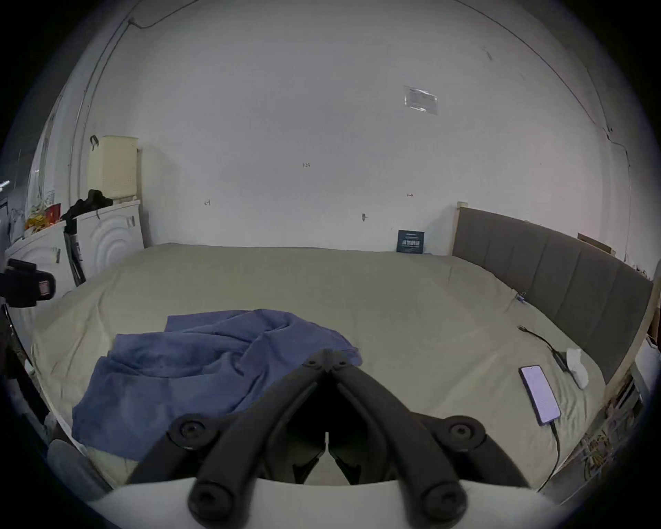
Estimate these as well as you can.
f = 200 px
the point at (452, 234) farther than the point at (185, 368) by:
84.1 cm.
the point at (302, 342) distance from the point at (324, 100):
119.7 cm.
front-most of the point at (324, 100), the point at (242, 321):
The point at (242, 321).
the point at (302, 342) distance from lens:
31.0 cm.
